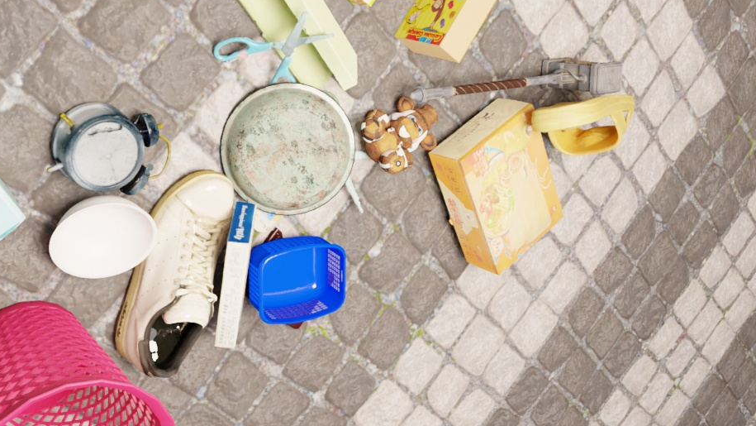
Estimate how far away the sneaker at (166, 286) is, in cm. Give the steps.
Opposite edges: (210, 169), (145, 374)
True span across the view ≈ 23.7 cm
Span in the image = √((210 − 145)² + (374 − 169)²) = 215 px
Focal length ≈ 760 px
Distance = focal length × true span / span in the image = 760 × 23.7 / 215 = 83.8 cm
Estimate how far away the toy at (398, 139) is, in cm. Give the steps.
Opposite edges: (362, 138), (436, 139)
True span across the view ≈ 9.4 cm
Span in the image = √((436 − 362)² + (139 − 138)²) = 74 px
Distance = focal length × true span / span in the image = 760 × 9.4 / 74 = 96.5 cm
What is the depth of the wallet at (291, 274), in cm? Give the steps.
Opposite edges: (247, 279), (346, 279)
True span across the view ≈ 12.5 cm
Span in the image = 346 − 247 = 99 px
Distance = focal length × true span / span in the image = 760 × 12.5 / 99 = 96.0 cm
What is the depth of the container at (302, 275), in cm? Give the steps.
Opposite edges: (247, 280), (346, 280)
True span across the view ≈ 12.0 cm
Span in the image = 346 − 247 = 99 px
Distance = focal length × true span / span in the image = 760 × 12.0 / 99 = 92.1 cm
